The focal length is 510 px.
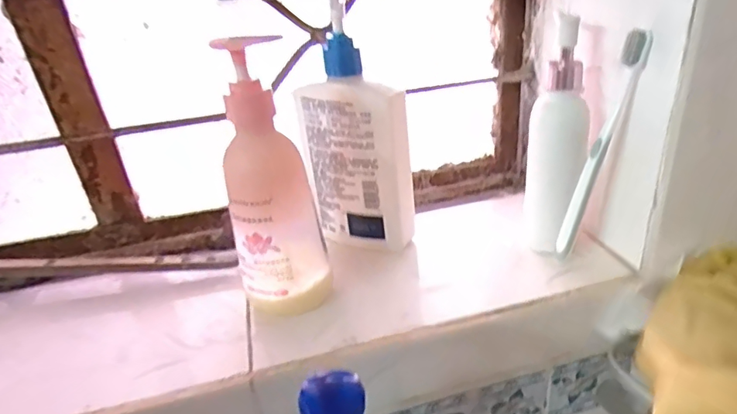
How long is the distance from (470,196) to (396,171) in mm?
158

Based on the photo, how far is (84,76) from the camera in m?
0.444

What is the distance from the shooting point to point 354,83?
40.5 cm

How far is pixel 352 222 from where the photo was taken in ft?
1.485

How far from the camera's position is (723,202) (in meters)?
0.367

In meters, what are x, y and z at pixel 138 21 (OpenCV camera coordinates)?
(-0.180, -0.148, 0.445)

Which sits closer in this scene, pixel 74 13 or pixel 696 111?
pixel 696 111

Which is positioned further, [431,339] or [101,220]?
[101,220]

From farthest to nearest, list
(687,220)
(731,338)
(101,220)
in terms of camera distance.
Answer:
(101,220) → (687,220) → (731,338)

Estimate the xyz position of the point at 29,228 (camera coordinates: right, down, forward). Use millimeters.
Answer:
(-290, 20, 486)

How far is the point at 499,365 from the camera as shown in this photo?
1.244 ft

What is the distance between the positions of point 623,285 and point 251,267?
0.279m

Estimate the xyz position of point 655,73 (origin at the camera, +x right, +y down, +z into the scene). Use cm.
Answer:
(21.0, -9.8, 35.2)

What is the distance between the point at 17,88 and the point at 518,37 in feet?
1.419

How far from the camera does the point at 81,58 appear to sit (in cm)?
43.9

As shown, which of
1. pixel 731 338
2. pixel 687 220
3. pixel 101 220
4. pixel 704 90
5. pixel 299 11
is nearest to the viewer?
pixel 731 338

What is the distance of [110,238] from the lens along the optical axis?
498 mm

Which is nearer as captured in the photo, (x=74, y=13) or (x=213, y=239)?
(x=74, y=13)

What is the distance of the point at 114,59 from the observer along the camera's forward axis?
18.34 inches

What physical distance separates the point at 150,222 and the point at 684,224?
458mm

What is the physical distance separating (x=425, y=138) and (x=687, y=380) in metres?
0.335

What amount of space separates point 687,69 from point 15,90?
50.0 cm

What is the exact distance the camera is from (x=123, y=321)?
0.466 metres
